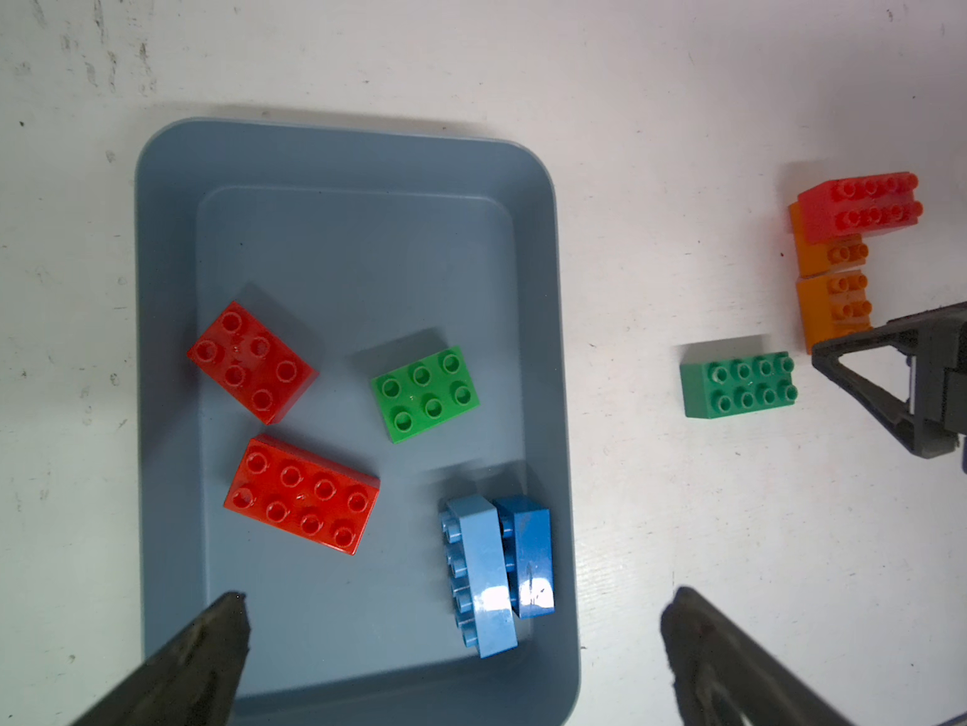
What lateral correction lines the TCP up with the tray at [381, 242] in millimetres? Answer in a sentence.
The horizontal offset in the image from the tool tip to the tray is 43 millimeters left.

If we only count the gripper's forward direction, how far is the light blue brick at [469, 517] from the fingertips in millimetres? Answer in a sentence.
Only counting the approach direction, the light blue brick at [469, 517] is forward of the fingertip plane by 88 millimeters.

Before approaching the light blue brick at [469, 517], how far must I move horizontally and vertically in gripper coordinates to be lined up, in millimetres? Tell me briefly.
Go 4 millimeters right and 61 millimeters down.

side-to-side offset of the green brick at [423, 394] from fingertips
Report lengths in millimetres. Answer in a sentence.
Taken left-right from the claw, the green brick at [423, 394] is located 18 millimeters left.

